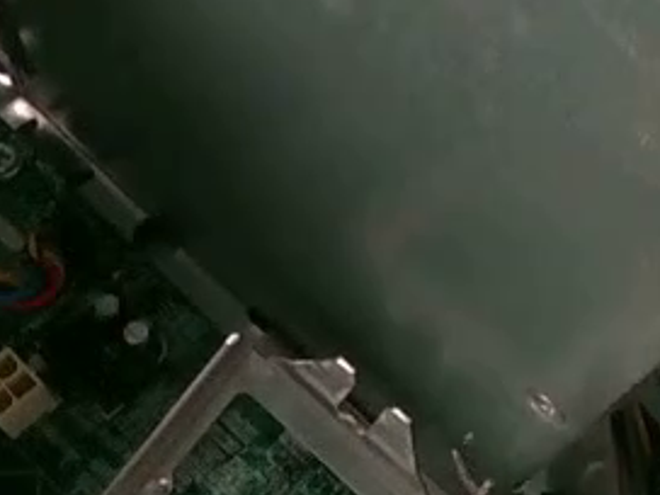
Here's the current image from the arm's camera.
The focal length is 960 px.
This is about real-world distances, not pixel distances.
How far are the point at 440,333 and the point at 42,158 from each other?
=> about 116 mm
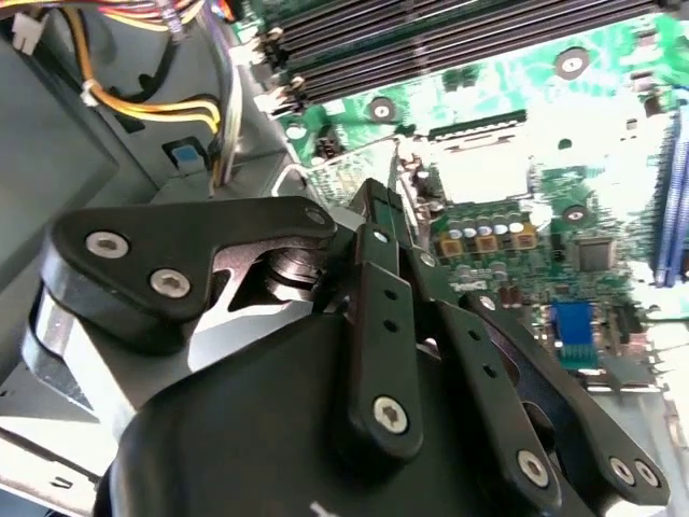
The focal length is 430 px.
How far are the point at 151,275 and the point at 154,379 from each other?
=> about 18 mm
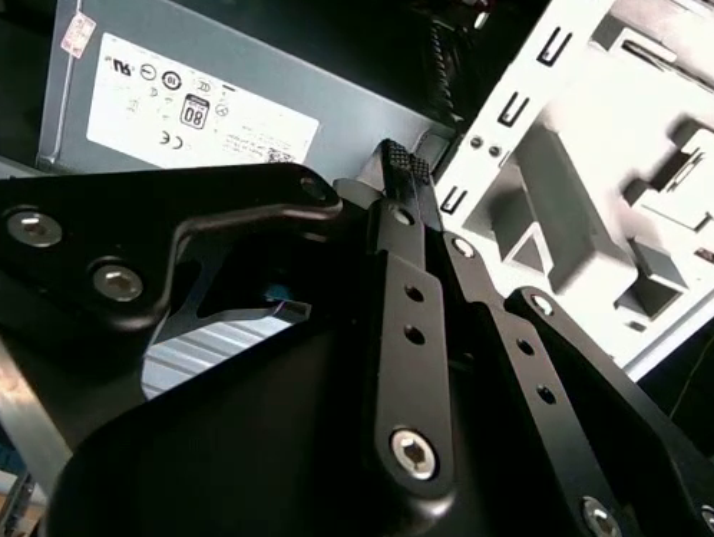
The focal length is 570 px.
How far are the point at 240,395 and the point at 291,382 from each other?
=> about 8 mm
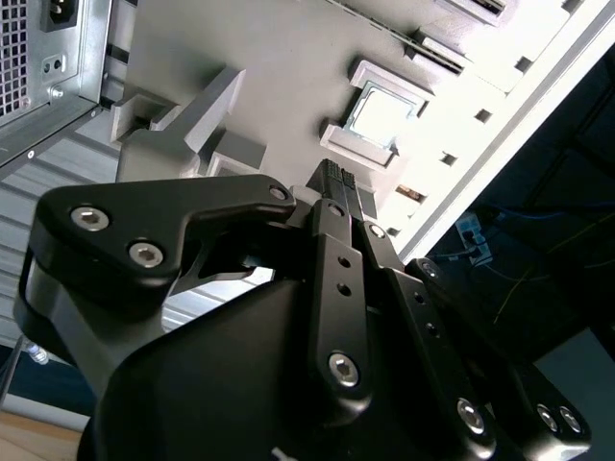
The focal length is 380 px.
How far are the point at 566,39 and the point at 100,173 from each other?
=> about 363 mm
